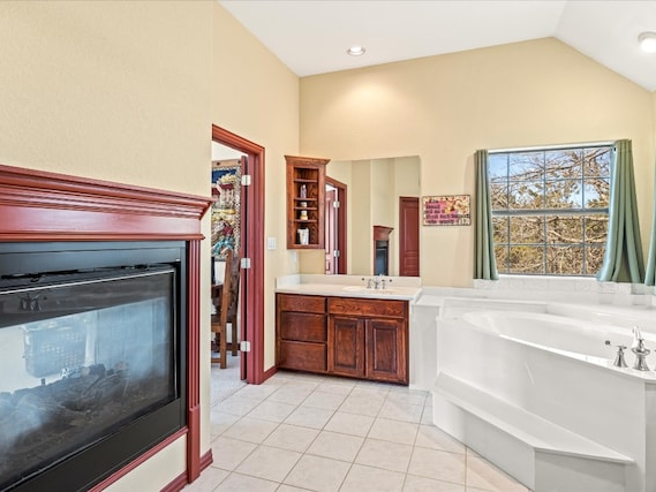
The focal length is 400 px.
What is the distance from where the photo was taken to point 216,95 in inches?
116

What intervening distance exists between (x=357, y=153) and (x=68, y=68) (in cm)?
299

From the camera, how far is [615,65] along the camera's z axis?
3.25m

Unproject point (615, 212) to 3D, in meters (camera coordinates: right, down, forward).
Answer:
(2.34, -0.27, 3.28)

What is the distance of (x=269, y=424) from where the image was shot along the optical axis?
2.77 meters

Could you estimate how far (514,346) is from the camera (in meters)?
2.36

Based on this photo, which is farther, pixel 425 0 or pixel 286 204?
pixel 286 204

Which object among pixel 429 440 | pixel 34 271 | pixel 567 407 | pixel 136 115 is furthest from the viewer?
pixel 429 440

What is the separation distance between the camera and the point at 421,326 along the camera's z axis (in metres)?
3.37

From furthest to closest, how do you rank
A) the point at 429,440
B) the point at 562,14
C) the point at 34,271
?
the point at 562,14
the point at 429,440
the point at 34,271

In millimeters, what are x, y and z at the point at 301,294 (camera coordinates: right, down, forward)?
(-250, 455, 3750)

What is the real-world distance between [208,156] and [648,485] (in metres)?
2.68

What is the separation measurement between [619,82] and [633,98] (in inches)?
6.8

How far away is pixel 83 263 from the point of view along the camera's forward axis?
149 centimetres

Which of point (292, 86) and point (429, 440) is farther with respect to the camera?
point (292, 86)

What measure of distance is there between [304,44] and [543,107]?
86.5 inches

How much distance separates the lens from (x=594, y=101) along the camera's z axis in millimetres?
3395

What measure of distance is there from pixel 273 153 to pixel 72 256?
2.59 m

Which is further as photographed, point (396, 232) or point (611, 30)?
point (396, 232)

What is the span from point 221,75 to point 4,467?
2.68 meters

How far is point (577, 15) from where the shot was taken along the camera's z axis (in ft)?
9.97

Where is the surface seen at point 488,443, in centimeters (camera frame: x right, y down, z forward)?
(92, 113, 229)

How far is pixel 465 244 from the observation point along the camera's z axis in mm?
3752
